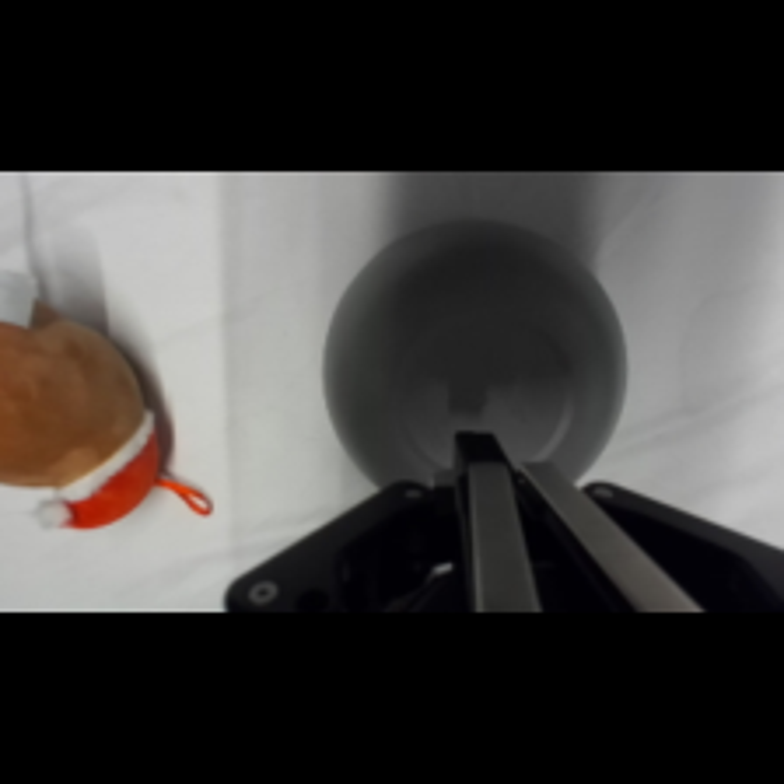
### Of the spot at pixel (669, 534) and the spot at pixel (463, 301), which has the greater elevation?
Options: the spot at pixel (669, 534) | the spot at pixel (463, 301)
the spot at pixel (669, 534)

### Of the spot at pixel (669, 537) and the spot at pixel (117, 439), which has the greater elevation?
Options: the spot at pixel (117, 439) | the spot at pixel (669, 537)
the spot at pixel (669, 537)

